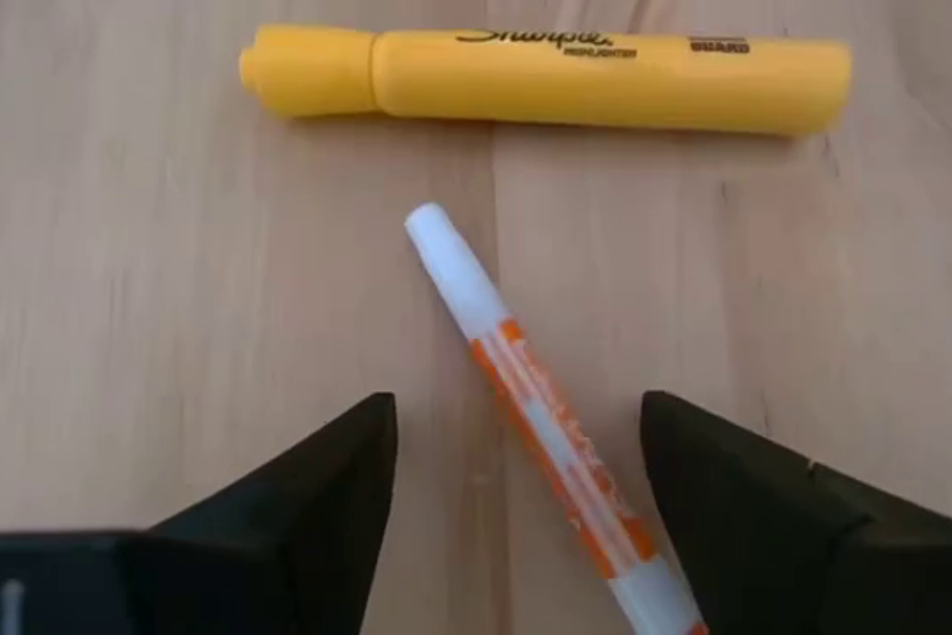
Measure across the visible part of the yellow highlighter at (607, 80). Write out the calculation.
Real span ≈ 11.6 cm
Opposite edges: (240, 66), (848, 90)
Span in the image = √((848 - 240)² + (90 - 66)²) = 608 px
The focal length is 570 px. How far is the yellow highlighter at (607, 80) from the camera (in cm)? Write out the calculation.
Distance from the camera = focal length · real span / span in the image = 570 · 11.6 / 608 = 10.9 cm
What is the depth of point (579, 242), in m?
0.118
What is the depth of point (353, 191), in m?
0.122
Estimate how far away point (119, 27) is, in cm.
13.3
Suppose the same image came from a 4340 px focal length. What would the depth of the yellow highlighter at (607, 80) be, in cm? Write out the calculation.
Distance from the camera = focal length · real span / span in the image = 4340 · 11.6 / 608 = 82.8 cm
